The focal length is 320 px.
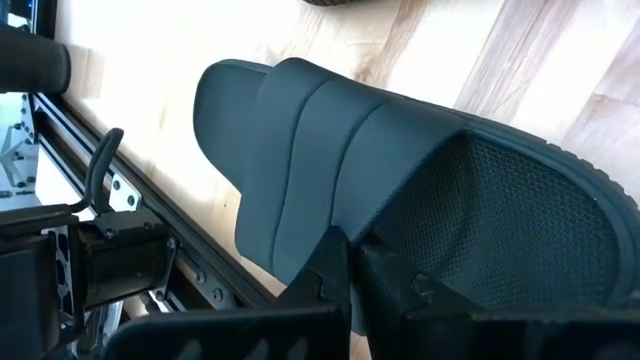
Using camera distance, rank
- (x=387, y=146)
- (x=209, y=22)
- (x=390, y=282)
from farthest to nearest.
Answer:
1. (x=209, y=22)
2. (x=387, y=146)
3. (x=390, y=282)

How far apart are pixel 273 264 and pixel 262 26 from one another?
16.8 cm

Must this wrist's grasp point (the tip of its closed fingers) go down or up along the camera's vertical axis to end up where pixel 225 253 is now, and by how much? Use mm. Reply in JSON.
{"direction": "down", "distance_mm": 35}

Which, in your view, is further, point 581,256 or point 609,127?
point 609,127

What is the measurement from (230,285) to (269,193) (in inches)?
4.86

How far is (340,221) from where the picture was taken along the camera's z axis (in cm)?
10.0

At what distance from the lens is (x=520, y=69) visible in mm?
138

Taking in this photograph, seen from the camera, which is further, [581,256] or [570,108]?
[570,108]

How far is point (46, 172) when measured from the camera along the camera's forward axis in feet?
1.460

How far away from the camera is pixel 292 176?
116 mm

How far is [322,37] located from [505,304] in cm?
16.7

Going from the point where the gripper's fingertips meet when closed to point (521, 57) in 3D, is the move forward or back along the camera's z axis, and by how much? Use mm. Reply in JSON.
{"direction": "forward", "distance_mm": 28}

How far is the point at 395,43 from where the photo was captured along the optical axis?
6.63 inches

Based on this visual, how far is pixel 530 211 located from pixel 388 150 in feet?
0.151

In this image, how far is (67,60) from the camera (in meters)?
0.410

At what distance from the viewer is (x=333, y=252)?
0.084 m

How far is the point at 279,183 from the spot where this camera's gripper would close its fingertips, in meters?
0.034

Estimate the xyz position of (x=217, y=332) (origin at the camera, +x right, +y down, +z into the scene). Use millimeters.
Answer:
(-11, 16, 34)

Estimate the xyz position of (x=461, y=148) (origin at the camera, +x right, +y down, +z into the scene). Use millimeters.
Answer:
(44, -11, 102)

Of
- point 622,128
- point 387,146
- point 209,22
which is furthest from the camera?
point 209,22

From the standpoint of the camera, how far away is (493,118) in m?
0.144

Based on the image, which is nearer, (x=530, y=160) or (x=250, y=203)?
(x=530, y=160)

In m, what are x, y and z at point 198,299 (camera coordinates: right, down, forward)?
(-0.098, 0.091, 0.253)

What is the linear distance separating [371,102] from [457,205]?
0.146ft

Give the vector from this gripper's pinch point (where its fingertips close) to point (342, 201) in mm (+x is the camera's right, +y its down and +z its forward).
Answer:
(-4, -13, -10)

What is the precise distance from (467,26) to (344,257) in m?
0.129

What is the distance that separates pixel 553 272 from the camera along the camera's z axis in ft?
0.301
